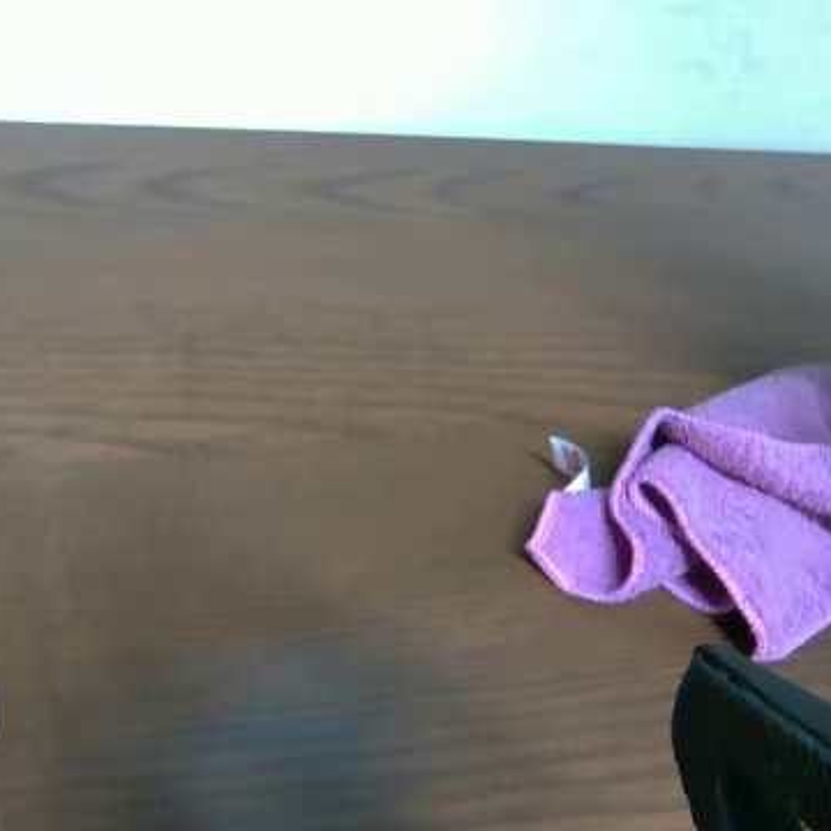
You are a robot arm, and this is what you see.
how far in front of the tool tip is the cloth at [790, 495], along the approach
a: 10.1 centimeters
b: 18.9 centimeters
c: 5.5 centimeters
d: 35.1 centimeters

b

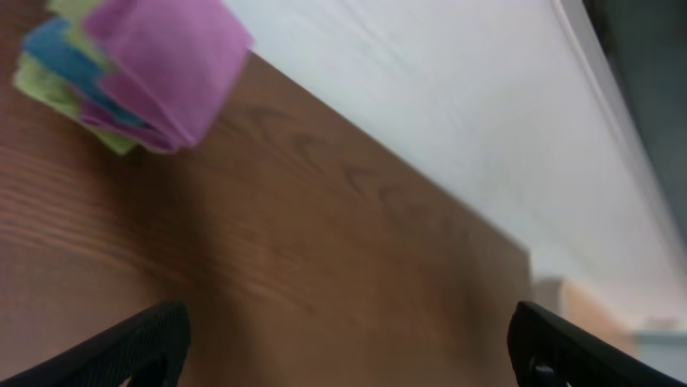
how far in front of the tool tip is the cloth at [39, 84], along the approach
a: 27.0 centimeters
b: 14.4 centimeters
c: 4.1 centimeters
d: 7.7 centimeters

a

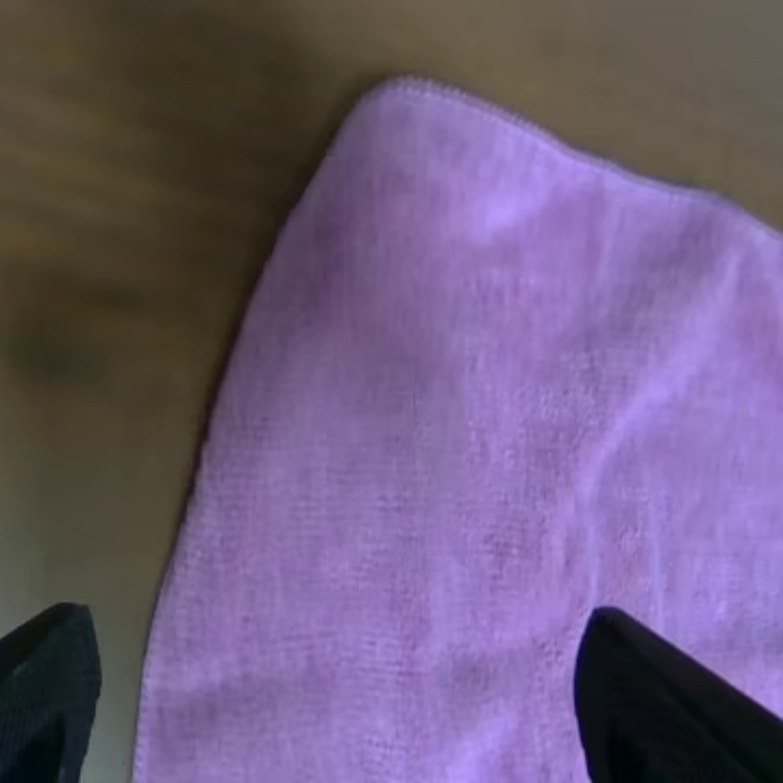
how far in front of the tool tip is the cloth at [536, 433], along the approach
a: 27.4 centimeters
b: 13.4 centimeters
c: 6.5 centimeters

b

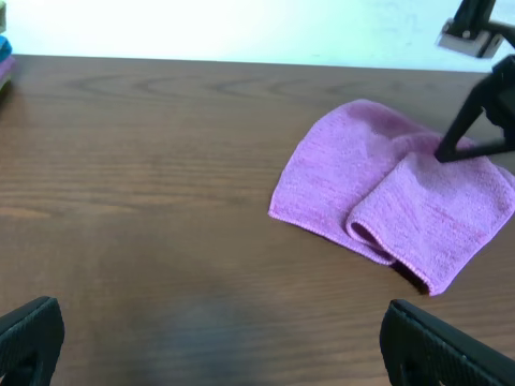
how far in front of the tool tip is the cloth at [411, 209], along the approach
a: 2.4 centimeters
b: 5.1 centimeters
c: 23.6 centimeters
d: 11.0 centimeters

c

